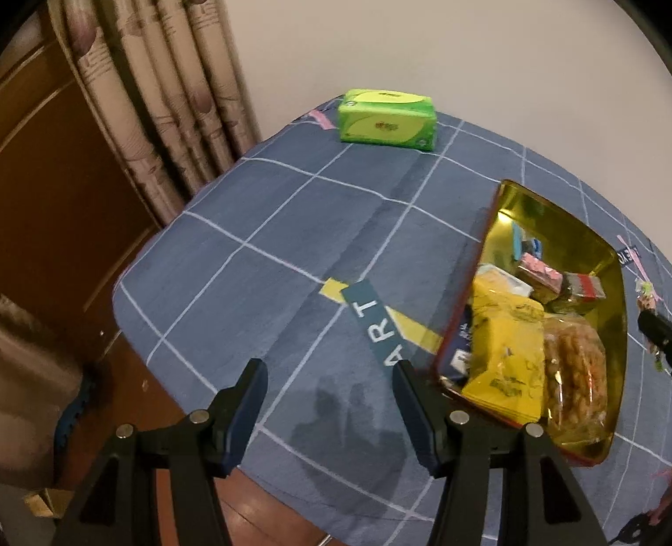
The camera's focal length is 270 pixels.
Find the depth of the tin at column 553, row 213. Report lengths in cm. 22.0 cm
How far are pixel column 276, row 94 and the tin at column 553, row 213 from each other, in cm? 69.6 cm
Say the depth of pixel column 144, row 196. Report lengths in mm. 571 mm
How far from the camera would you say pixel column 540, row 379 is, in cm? 13.0 cm
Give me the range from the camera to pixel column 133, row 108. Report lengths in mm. 422 mm
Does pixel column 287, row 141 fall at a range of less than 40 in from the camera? yep
